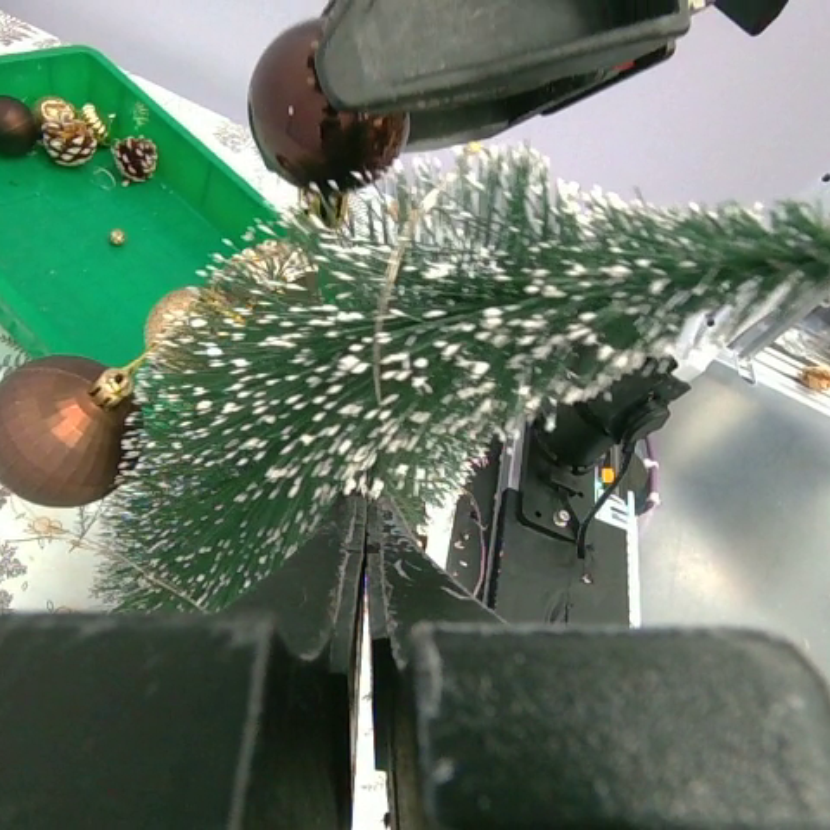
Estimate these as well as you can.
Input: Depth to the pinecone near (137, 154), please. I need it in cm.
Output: Approximately 61.4 cm.
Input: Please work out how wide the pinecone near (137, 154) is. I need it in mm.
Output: Roughly 38 mm.
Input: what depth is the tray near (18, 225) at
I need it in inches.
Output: About 21.7 in.
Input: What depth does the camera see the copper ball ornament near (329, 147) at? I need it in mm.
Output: Somewhere near 145 mm.
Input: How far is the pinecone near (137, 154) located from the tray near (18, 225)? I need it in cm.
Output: About 12.9 cm, straight-line.
